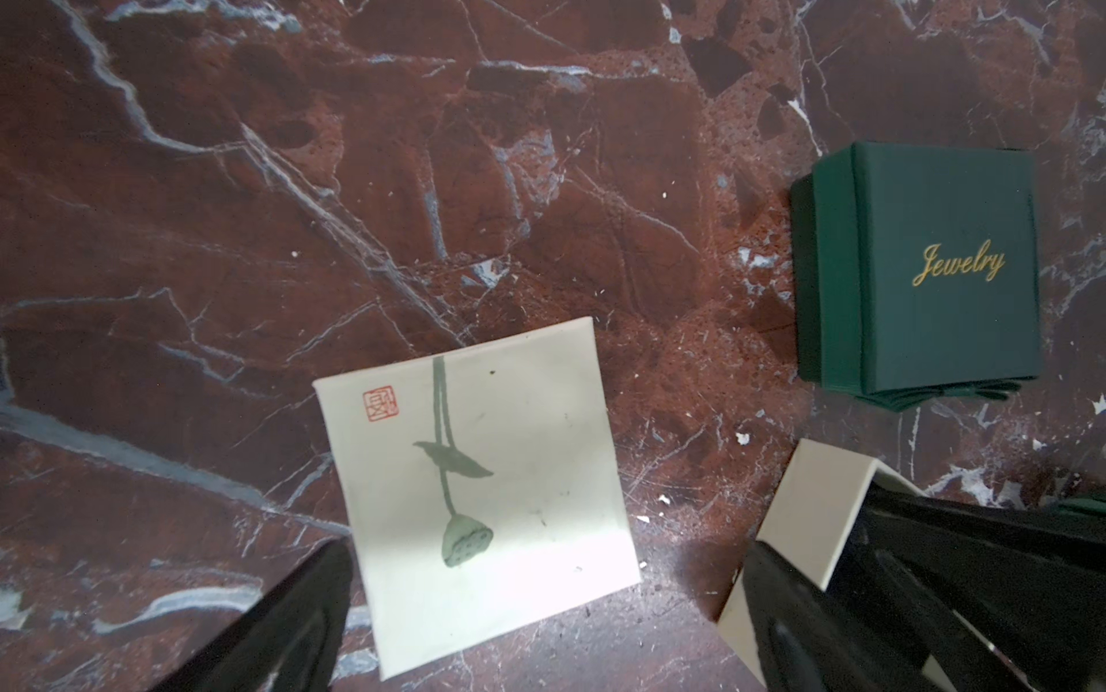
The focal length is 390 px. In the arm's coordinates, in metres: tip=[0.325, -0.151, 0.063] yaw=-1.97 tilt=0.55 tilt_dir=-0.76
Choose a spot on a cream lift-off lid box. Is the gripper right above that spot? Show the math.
Cream lift-off lid box: pixel (474, 445)
Going straight down, the gripper lands at: (530, 515)
Gap right in the picture: about -0.018 m
Gap up in the picture: about 0.022 m
Picture right, in the arm's axes = (cos(yaw), sin(yaw)) = (cos(-1.97), sin(-1.97)) = (-0.389, -0.921)
Picture up, in the arm's axes = (-sin(yaw), cos(yaw)) = (0.921, -0.389)
Move = gap right * picture right + gap up * picture up = -0.018 * (-0.389, -0.921) + 0.022 * (0.921, -0.389) = (0.027, 0.008) m
Target = tip + move = (0.325, -0.151) + (0.027, 0.008) = (0.352, -0.143) m
Distance to move = sqrt(0.027^2 + 0.008^2) = 0.028 m
Lined up (within 0.02 m)? 0.028 >= 0.02, so no
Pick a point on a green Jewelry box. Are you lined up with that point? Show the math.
Green Jewelry box: pixel (912, 222)
Going straight down, the gripper lands at: (530, 515)
Gap right in the picture: about 0.136 m
Gap up in the picture: about 0.093 m
Picture right, in the arm's axes = (cos(yaw), sin(yaw)) = (cos(-1.97), sin(-1.97)) = (-0.389, -0.921)
Picture up, in the arm's axes = (-sin(yaw), cos(yaw)) = (0.921, -0.389)
Move = gap right * picture right + gap up * picture up = 0.136 * (-0.389, -0.921) + 0.093 * (0.921, -0.389) = (0.033, -0.161) m
Target = tip + move = (0.325, -0.151) + (0.033, -0.161) = (0.358, -0.312) m
Distance to move = sqrt(0.033^2 + (-0.161)^2) = 0.164 m
Lined up (within 0.02 m)? 0.164 >= 0.02, so no
